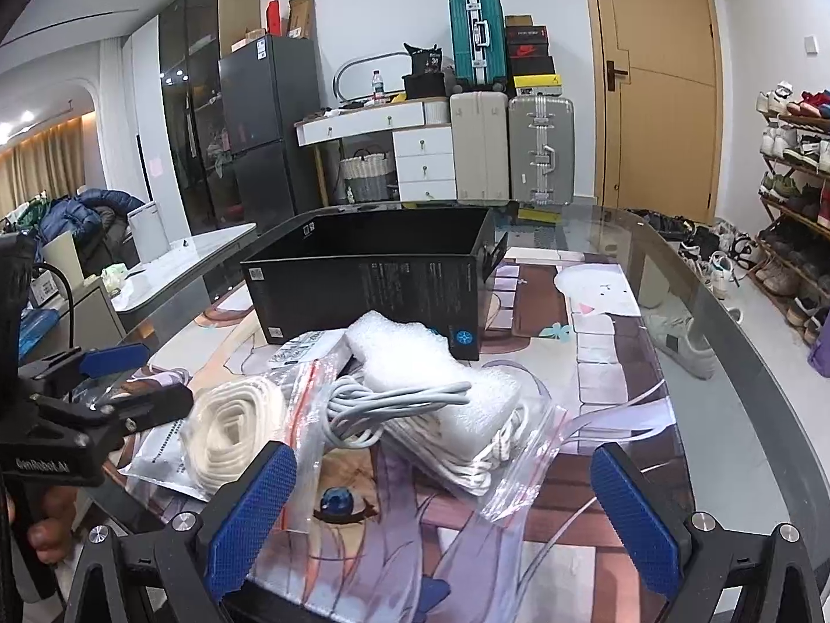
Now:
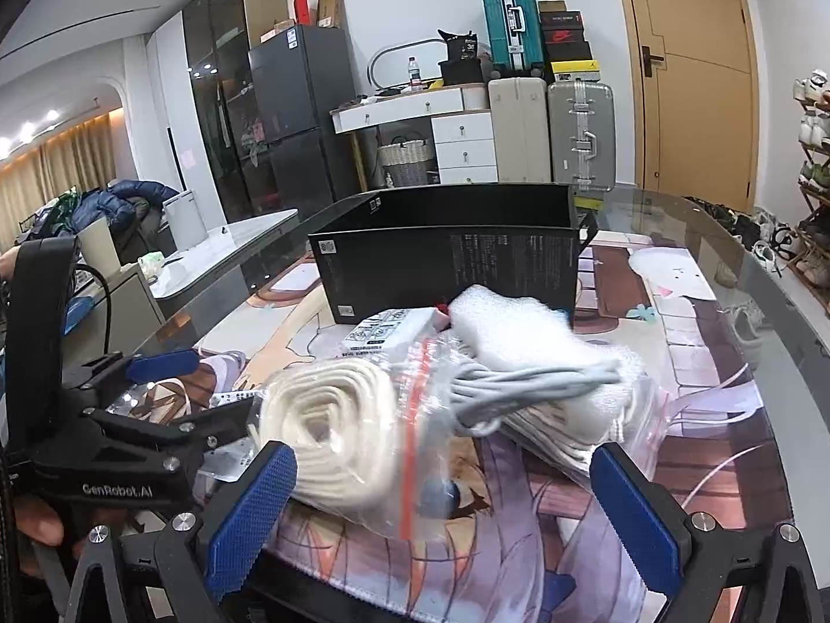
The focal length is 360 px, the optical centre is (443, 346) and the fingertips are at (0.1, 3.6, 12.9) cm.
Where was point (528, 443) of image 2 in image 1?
[414, 457]
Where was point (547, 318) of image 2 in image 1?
[427, 342]
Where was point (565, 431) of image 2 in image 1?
[446, 448]
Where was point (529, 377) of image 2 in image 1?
[392, 396]
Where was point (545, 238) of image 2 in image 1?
[444, 265]
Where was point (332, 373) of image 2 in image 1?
[240, 388]
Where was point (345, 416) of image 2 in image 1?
[248, 426]
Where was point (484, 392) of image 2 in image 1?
[347, 409]
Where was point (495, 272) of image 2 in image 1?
[400, 298]
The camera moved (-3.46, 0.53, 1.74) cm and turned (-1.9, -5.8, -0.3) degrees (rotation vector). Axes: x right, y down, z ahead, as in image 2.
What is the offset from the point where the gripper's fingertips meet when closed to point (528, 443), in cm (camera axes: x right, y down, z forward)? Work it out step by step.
Match in image 1: (414, 457)
Lens distortion: small
Without the rotation = (414, 457) rotated by (1.9, 5.8, 0.3) degrees = (450, 444)
Disparity in x = 450 − 528 = -78 px
Pixels from centre = 450 − 443 = 7 px
Depth = (focal length × move right − pixels from centre × move ahead) / disparity = (360 × (-3.46) − 7 × 1.74) / (-78) = (-1245.6 − 12.18) / (-78) = -1257.78 / (-78) = 16.1 cm
Right of the camera ≈ 4.0 cm
Down from the camera ≈ 4.5 cm
From the fingertips = (right, down, depth) − fingertips = (4.0, 4.5, 16.1) − (0.1, 3.6, 12.9) = (3.9, 0.9, 3.2) cm
Between the fingers? no
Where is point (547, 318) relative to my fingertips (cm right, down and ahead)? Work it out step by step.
Match in image 1: (427, 342)
Lens distortion: small
Without the rotation = (427, 342) rotated by (1.9, 5.8, 0.3) degrees = (464, 330)
Disparity in x = 464 − 547 = -83 px
Pixels from centre = 464 − 443 = 21 px
Depth = (focal length × move right − pixels from centre × move ahead) / disparity = (360 × (-3.46) − 21 × 1.74) / (-83) = (-1245.6 − 36.54) / (-83) = -1282.14 / (-83) = 15.4 cm
Right of the camera ≈ 4.6 cm
Down from the camera ≈ -1.3 cm
From the fingertips = (right, down, depth) − fingertips = (4.6, -1.3, 15.4) − (0.1, 3.6, 12.9) = (4.5, -4.9, 2.5) cm
Between the fingers? no
